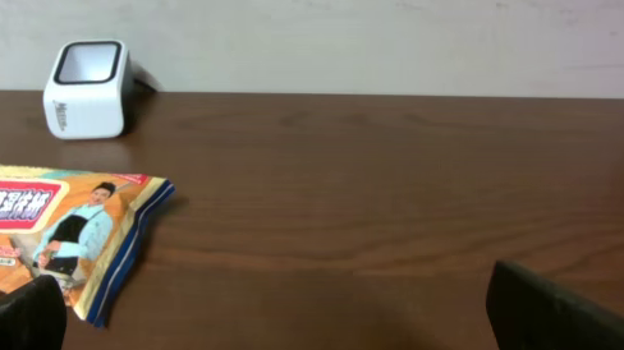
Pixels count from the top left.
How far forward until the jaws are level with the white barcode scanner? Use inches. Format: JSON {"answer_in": 15.3}
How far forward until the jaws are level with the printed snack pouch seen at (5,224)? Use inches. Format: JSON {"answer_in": 7.4}
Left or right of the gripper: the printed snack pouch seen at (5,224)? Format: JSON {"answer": "left"}
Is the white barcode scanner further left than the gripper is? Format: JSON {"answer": true}
